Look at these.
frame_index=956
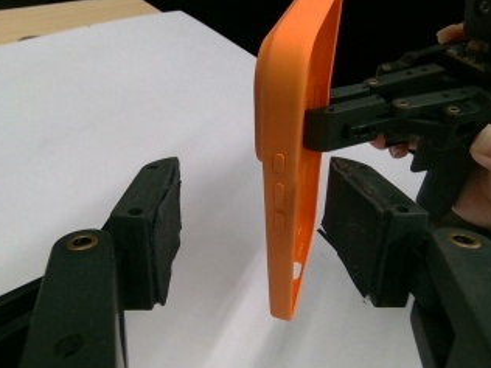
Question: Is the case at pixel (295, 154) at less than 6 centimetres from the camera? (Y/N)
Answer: N

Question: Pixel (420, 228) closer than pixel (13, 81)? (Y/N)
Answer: Y

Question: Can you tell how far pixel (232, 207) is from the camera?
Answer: Roughly 30.6 centimetres

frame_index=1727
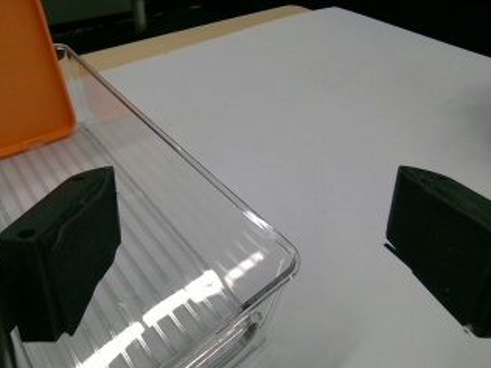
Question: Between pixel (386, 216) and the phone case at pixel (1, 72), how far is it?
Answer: Roughly 30.5 centimetres

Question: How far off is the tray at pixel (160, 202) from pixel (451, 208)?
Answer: Roughly 20.2 centimetres

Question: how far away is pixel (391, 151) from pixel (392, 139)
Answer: Roughly 2.3 centimetres

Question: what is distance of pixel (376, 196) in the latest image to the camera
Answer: Roughly 27.7 centimetres

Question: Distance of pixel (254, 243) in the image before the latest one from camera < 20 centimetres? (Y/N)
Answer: N

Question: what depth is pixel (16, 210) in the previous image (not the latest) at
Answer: Roughly 22.7 centimetres

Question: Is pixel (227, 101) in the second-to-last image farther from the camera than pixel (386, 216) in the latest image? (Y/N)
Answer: Y

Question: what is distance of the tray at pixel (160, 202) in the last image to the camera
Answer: Roughly 24.8 centimetres

